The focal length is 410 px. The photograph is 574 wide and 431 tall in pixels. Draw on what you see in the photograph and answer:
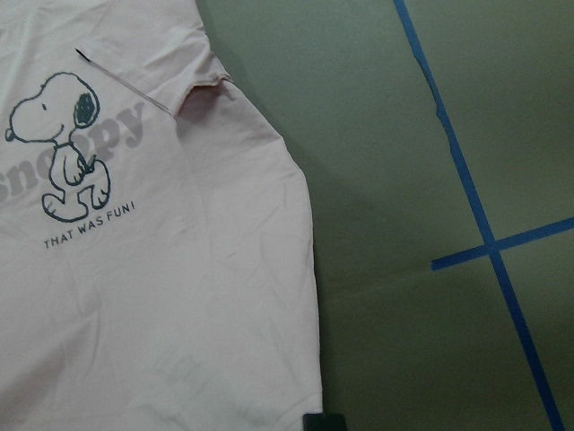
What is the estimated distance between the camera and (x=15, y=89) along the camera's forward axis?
1.552ft

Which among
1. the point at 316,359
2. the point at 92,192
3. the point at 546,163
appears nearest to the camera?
the point at 316,359

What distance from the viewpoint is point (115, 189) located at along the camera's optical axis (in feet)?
1.35

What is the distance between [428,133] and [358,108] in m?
0.07

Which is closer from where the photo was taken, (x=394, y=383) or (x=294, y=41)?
(x=394, y=383)

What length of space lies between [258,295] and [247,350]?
48 millimetres

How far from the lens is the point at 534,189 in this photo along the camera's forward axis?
0.38 metres

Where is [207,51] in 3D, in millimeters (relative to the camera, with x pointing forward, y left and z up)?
(432, 84, 169)

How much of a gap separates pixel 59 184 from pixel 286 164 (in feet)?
0.78

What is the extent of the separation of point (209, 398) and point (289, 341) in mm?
84

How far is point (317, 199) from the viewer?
424 mm

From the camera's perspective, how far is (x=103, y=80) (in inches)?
17.80

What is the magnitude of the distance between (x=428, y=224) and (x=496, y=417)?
0.598ft

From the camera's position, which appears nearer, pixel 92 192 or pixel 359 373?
pixel 359 373

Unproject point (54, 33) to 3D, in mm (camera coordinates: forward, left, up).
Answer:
(485, 275, 212)

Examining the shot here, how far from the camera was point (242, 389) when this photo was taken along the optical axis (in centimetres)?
34.9

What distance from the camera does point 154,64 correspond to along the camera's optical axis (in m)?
0.44

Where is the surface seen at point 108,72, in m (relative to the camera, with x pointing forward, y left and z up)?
(0.452, 0.196, 0.155)

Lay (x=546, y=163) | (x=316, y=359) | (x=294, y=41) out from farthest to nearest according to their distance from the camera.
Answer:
(x=294, y=41), (x=546, y=163), (x=316, y=359)

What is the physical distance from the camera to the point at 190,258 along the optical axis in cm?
40.9

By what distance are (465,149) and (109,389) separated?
1.347ft

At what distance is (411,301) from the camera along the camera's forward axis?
39.8 centimetres
